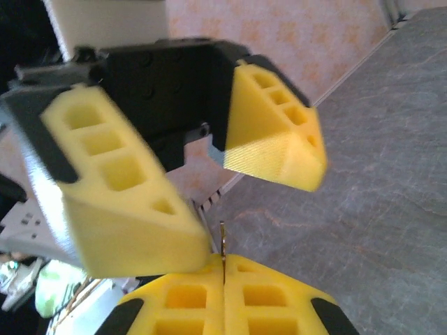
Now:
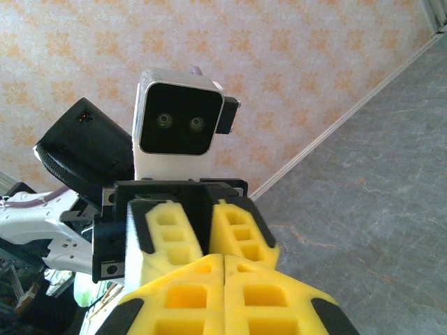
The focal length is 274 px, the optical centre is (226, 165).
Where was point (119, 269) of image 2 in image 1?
moved
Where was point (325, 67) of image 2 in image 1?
[292, 59]
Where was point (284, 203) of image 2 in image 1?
[258, 190]
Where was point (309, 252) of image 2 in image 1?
[284, 234]
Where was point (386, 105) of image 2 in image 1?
[350, 93]
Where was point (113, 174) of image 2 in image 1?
moved
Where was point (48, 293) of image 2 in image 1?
[4, 307]
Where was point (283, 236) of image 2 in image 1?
[258, 221]
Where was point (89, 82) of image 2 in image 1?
hidden
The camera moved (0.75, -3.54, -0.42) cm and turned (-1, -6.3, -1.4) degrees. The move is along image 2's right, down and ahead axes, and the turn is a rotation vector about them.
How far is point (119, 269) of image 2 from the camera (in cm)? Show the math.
Match in image 1: it moved, so can't triangulate
Depth by eye ≈ 16.7 cm
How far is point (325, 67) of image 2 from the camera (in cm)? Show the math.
Match in image 1: (292, 59)
Lens distortion: small
Without the rotation = (292, 59) rotated by (1, 6.3, 1.4) degrees = (328, 52)
Disparity in y = 52 - 67 = -15 px
Pixels from centre = 52 - 165 = -113 px
Depth = (focal length · move down - pixels from centre · move ahead) / disparity = (274 · (-3.54) - (-113) · (-0.42)) / (-15) = (-969.96 - 47.46) / (-15) = -1017.42 / (-15) = 67.8 cm
